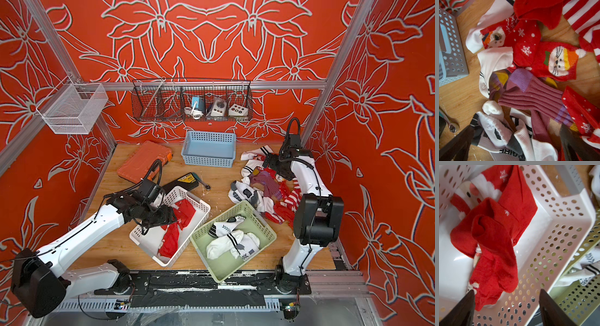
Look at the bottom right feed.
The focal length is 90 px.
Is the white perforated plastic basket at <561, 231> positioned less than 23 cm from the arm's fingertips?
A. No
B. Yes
B
